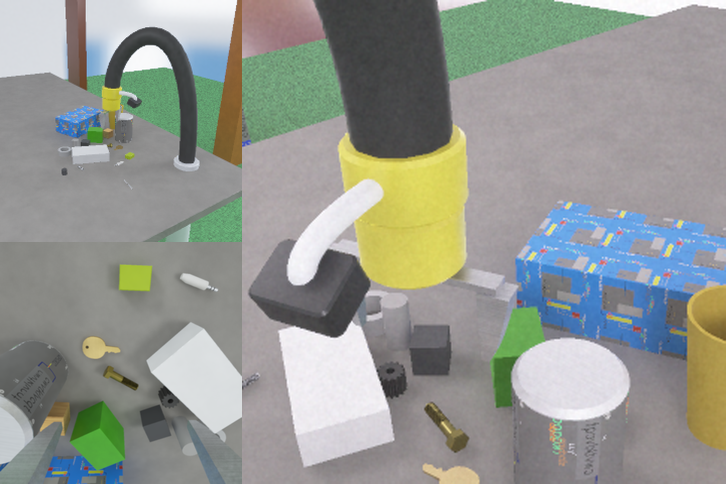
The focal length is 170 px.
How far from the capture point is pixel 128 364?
8.78 inches

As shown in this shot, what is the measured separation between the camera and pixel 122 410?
0.254 m

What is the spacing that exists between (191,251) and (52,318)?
0.534 feet

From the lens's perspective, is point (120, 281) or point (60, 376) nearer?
point (120, 281)

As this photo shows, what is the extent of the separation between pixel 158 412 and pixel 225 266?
0.189 m

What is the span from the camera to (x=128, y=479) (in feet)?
1.056

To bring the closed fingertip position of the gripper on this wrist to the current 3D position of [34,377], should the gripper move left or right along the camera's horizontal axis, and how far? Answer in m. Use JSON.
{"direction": "left", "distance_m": 0.077}

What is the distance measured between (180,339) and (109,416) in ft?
0.457

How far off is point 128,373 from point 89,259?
0.138 metres

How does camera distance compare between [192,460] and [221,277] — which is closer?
[221,277]

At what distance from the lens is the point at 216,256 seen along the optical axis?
0.175 meters

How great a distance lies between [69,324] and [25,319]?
0.164ft

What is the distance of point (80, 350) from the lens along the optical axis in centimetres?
21.4

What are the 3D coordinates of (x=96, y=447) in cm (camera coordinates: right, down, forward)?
(-3.0, 10.5, 21.1)

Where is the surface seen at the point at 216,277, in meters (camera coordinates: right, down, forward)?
(0.103, -0.092, 0.183)

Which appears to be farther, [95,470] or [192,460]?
[192,460]

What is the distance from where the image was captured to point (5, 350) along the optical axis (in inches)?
8.33

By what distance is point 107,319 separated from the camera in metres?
0.199

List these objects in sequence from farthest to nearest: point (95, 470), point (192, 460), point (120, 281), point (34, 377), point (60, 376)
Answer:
point (192, 460), point (95, 470), point (60, 376), point (120, 281), point (34, 377)

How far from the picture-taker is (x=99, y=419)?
0.212 meters

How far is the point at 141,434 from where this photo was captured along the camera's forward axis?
27.5 centimetres

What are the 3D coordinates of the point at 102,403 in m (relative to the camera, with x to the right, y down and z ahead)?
(-0.026, 0.057, 0.240)

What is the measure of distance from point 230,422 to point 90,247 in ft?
0.862

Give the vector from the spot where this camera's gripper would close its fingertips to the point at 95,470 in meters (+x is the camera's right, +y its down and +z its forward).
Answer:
(-0.043, 0.123, 0.141)

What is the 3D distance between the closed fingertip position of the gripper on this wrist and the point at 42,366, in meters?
0.098

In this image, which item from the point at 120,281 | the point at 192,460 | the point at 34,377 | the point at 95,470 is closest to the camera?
the point at 34,377

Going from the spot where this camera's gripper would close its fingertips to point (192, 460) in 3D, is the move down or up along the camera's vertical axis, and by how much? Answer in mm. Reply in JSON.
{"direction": "down", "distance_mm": 129}
